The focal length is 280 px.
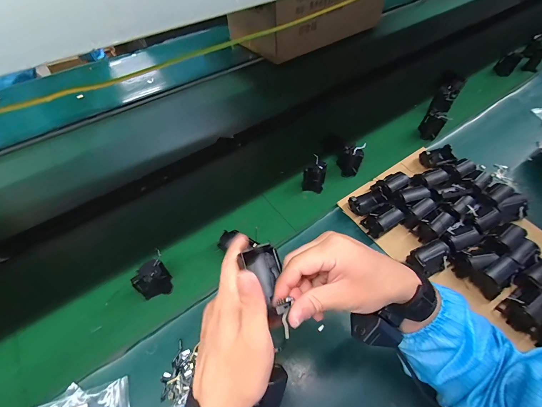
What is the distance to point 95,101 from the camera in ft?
3.013

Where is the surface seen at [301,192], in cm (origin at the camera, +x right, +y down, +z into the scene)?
(6.9, -2.6, 63.6)

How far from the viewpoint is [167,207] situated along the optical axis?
72.1 centimetres

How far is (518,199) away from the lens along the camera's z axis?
54.6 cm

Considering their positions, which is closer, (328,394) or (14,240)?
(328,394)

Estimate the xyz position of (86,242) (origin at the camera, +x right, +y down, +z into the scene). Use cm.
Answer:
(-44.0, 9.2, 66.2)

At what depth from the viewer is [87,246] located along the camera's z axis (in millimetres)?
663

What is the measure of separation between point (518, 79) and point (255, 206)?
88.8cm

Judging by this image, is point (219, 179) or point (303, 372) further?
point (219, 179)

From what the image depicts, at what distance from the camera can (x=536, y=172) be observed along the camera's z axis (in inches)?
24.34

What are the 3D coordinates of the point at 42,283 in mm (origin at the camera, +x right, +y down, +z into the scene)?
(-497, 174, 604)

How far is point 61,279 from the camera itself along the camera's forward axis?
0.628 m

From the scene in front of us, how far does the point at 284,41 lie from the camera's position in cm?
89.7

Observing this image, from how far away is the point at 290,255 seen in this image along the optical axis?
290mm

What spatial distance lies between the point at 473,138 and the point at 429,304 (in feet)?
2.084

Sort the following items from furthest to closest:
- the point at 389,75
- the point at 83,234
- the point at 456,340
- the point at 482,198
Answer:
1. the point at 389,75
2. the point at 83,234
3. the point at 482,198
4. the point at 456,340

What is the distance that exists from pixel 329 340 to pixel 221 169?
47.5 cm

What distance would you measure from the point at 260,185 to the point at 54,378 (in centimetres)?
53.9

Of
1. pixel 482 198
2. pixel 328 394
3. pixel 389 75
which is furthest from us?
pixel 389 75

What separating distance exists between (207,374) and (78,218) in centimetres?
58.9

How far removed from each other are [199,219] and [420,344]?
568 mm

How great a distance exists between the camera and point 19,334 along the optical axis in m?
0.458

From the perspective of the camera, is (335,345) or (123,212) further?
(123,212)
